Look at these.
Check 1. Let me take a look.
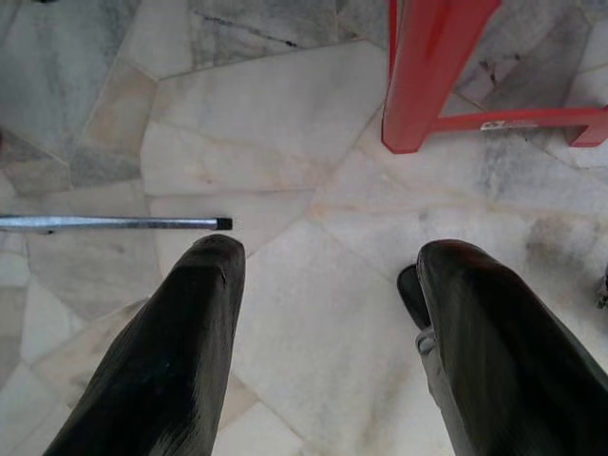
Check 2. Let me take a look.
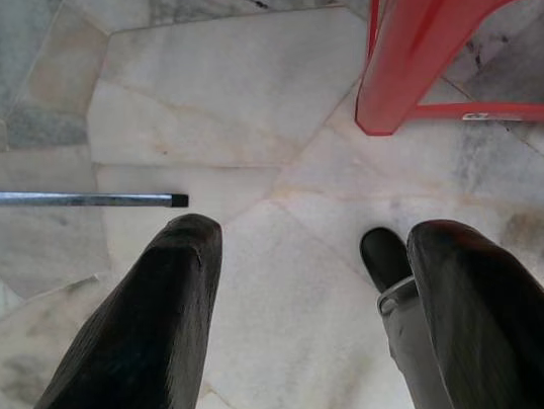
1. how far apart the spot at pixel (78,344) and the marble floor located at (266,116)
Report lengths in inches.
25.2 inches.
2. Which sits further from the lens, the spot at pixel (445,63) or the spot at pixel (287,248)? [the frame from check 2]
The spot at pixel (287,248).
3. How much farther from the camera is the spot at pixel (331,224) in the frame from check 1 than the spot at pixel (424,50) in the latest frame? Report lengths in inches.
13.5 inches.
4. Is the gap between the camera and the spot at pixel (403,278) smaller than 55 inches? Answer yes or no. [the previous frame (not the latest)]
Yes.
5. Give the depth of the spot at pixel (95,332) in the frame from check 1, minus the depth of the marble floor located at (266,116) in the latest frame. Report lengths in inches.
4.2 inches.
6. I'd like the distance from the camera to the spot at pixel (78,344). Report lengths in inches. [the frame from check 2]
2.4 inches.
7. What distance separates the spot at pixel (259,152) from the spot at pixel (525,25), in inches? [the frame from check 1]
19.2 inches.
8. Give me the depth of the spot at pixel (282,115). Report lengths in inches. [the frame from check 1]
27.8 inches.
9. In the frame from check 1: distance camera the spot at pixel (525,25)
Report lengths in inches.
24.7 inches.
